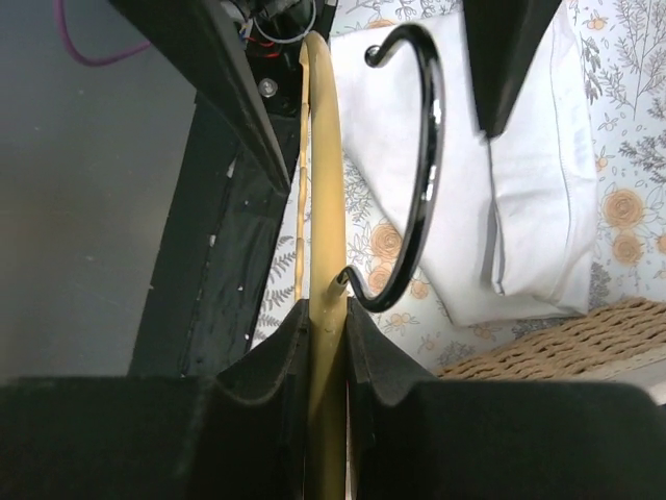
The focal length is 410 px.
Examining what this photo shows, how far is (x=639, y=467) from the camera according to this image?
0.098 ft

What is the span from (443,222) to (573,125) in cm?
16.1

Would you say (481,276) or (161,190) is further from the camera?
(161,190)

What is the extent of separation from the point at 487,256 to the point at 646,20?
0.292 m

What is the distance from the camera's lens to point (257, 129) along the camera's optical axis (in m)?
0.124

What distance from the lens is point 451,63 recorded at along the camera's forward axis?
42.3 cm

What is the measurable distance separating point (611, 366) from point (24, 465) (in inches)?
13.03

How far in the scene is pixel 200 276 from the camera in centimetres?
43.4

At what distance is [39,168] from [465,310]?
1.592 ft

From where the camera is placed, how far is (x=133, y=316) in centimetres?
43.8

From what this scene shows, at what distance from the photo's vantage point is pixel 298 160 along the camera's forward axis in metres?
0.433

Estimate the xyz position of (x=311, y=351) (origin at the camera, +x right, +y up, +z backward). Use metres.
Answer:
(-0.006, -0.027, -0.115)

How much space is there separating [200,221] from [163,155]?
0.272 ft

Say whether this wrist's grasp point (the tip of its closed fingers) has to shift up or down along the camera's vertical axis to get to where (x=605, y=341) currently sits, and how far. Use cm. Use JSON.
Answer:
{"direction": "down", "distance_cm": 5.2}

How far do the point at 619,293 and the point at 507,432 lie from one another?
468 millimetres

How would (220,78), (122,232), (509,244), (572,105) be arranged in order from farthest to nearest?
(122,232) → (572,105) → (509,244) → (220,78)

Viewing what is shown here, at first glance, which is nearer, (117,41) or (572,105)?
(572,105)

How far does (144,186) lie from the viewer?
44.1cm

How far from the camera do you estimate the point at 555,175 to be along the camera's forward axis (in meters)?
0.400

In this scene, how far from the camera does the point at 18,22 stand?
0.456 metres

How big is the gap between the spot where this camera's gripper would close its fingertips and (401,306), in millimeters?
284

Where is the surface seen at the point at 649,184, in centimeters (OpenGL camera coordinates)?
(32.0, 7.0, -40.9)

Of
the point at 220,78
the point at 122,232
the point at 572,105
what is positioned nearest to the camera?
the point at 220,78

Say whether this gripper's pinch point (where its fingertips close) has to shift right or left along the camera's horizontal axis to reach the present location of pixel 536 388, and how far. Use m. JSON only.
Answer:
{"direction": "right", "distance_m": 0.018}

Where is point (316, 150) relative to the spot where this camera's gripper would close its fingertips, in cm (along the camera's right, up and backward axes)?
(-0.4, 5.6, 0.3)

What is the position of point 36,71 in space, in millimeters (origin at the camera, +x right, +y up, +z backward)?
(-332, 205, -453)
